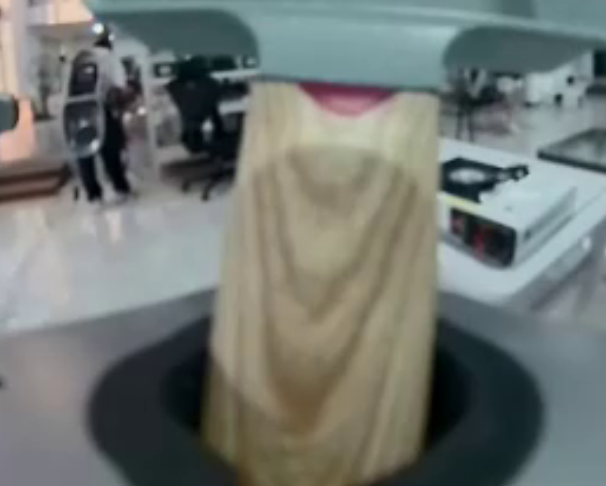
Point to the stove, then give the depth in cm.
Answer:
[515, 204], 59.4 cm

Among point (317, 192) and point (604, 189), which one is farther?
point (604, 189)

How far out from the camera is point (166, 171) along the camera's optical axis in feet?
12.605

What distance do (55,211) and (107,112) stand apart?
1107 millimetres

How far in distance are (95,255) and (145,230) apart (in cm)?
43.4

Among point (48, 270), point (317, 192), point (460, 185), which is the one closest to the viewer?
point (317, 192)

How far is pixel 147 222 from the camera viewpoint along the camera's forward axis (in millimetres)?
2783

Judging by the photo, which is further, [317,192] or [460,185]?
[460,185]

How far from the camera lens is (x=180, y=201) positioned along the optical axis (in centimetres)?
310.1

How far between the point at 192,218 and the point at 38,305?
1.253m

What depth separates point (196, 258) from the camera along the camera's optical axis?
7.699 feet

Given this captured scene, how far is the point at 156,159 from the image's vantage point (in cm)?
373.3

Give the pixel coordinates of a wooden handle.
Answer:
(321, 286)

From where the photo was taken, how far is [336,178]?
0.062 metres

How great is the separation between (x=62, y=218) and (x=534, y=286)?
3.453 m

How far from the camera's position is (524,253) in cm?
57.2

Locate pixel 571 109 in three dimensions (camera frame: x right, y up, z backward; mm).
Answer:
(4357, 1797, -4555)

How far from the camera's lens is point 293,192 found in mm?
63

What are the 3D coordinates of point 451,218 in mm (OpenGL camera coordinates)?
(276, 35, -646)
